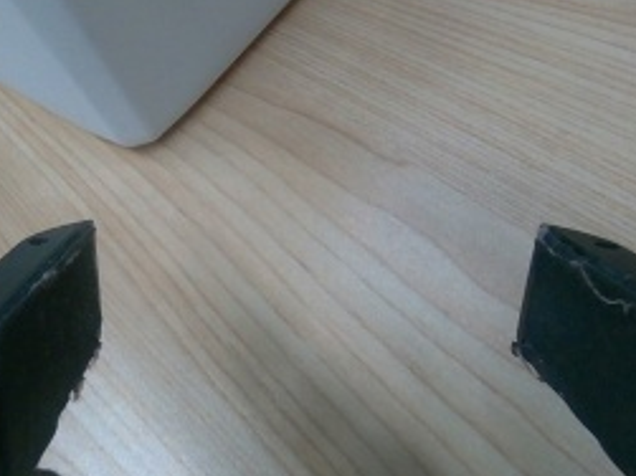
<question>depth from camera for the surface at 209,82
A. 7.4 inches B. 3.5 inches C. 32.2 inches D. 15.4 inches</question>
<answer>A</answer>
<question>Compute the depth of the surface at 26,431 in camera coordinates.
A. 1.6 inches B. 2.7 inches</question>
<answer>B</answer>
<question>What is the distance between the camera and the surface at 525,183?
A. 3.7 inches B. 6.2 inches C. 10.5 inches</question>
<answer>B</answer>
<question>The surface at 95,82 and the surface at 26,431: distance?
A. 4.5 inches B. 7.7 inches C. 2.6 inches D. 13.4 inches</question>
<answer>A</answer>
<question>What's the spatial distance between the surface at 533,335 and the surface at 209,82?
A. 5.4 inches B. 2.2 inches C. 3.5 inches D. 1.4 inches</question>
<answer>A</answer>
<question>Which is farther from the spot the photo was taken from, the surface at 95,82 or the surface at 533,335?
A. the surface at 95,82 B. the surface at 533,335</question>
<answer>A</answer>
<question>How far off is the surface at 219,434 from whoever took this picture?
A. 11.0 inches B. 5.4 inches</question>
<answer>B</answer>
